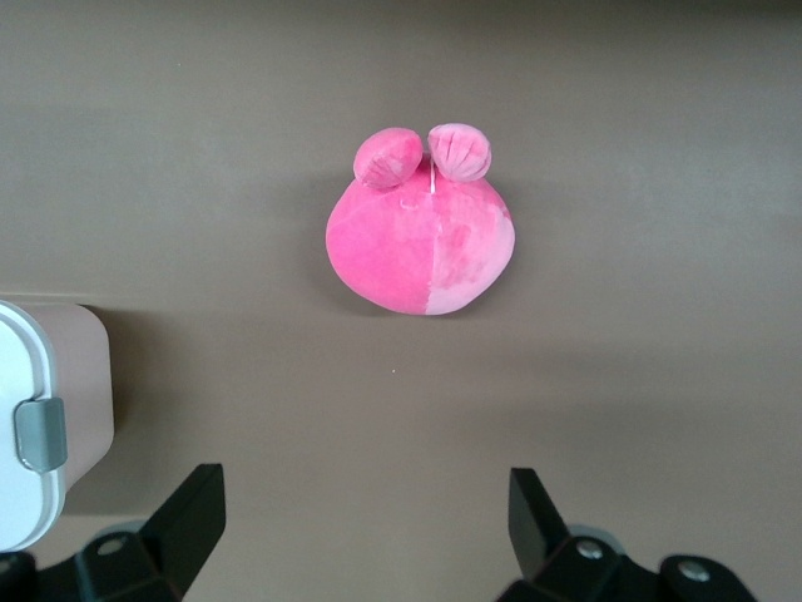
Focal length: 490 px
### To slide the lid toward the centre of the photo, which side of it should I push, left or right?
left

### Should someone behind the camera, looking the same way, grab the lid with their right or left hand if they want to reach across their body?
right

